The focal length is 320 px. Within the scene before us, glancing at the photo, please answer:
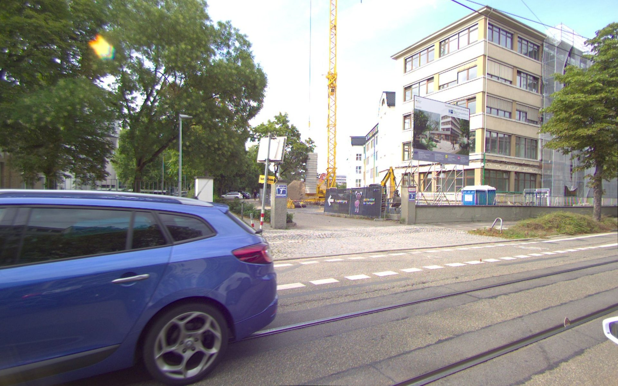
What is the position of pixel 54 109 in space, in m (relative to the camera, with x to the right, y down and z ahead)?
(-11.24, -3.60, 13.87)

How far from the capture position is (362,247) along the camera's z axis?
9324 millimetres

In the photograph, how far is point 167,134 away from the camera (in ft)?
55.0

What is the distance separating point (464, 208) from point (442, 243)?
31.5 feet

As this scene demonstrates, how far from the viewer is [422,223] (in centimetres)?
1638

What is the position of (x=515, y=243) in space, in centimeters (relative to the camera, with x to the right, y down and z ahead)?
(692, 157, 1076)

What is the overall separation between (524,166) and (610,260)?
121 feet

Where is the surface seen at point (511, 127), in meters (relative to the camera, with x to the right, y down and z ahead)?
(23.69, -7.70, 37.52)

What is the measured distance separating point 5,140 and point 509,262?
21.2 m

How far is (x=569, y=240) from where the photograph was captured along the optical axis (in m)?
11.9

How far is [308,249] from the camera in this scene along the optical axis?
8.97m

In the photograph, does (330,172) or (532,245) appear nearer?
(532,245)

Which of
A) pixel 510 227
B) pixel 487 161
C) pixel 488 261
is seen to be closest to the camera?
pixel 488 261

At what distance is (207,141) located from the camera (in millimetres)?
16940

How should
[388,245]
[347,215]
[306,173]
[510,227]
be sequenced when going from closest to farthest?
[388,245]
[510,227]
[347,215]
[306,173]

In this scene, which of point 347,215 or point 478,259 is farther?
point 347,215

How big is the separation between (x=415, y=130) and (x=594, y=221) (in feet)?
36.3

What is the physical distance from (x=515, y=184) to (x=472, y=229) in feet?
97.4

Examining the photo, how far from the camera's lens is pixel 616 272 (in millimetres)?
6402

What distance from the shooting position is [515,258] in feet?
25.4

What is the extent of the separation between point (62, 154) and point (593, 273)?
20.6 metres

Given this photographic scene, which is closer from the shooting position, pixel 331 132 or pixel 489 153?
pixel 489 153

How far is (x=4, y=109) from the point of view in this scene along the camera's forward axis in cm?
1437
